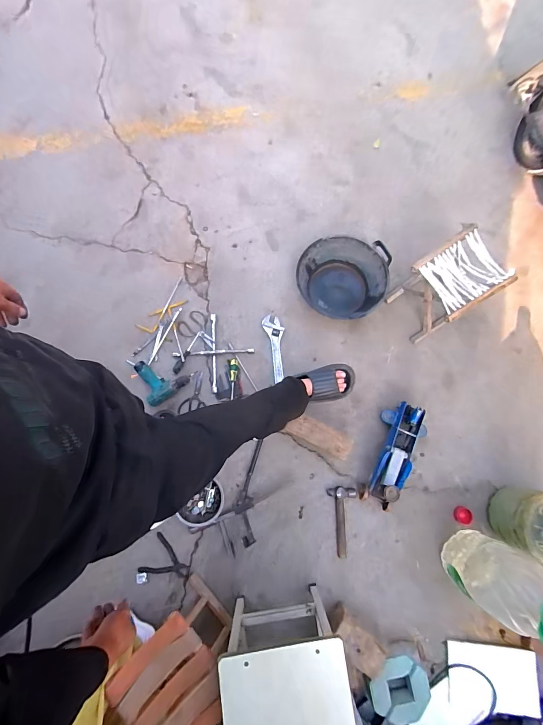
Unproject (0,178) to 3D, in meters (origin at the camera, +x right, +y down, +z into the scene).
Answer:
(-1.252, -0.848, 1.524)

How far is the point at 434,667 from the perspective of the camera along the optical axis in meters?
1.135

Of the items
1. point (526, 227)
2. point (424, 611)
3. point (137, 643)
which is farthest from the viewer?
point (526, 227)

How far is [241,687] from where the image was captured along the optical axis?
846 millimetres

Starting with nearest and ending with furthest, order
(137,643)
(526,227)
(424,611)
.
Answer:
(137,643), (424,611), (526,227)

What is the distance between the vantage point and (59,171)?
1562 mm

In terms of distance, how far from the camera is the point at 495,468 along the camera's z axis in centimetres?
127.2

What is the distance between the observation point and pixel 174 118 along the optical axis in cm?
161.7

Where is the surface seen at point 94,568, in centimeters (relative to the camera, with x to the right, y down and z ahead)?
(-64.3, 74.7, 119.6)

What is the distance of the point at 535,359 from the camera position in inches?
54.04

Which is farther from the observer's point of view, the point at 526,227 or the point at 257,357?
the point at 526,227

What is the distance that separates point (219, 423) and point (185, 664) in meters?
0.776

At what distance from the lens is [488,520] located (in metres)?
1.249

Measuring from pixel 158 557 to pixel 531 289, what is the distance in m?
1.926

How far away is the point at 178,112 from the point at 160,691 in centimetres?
224.4

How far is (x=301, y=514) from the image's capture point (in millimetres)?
1251

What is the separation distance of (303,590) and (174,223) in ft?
5.252

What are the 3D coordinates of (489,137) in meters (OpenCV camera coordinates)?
(1.043, -1.079, 1.581)

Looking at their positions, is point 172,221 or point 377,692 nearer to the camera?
point 377,692

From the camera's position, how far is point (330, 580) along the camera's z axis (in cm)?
121.5

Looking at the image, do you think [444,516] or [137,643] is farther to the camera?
[444,516]

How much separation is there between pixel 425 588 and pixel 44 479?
1.410 m

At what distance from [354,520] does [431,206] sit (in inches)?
57.15
